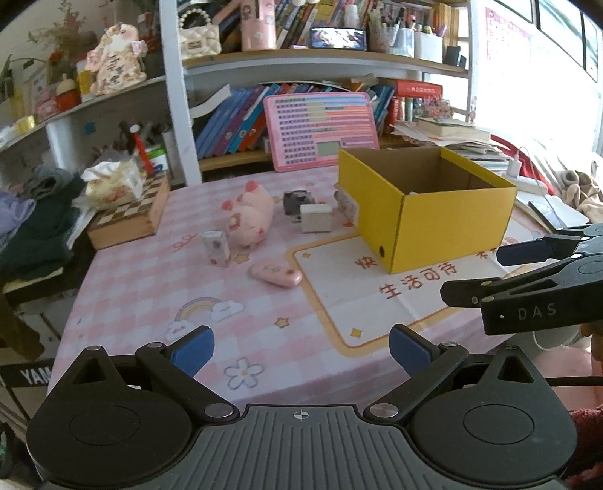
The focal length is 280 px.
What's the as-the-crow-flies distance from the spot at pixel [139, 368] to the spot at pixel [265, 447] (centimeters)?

Around 6.0cm.

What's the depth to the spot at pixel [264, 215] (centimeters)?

The camera is 43.6cm from the spot at pixel [264, 215].

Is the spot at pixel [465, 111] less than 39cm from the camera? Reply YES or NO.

NO

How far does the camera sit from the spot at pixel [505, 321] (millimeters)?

Looks like 115mm.

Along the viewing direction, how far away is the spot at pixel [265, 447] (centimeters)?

Its depth is about 4.8cm.

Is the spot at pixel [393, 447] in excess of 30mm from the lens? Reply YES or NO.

YES

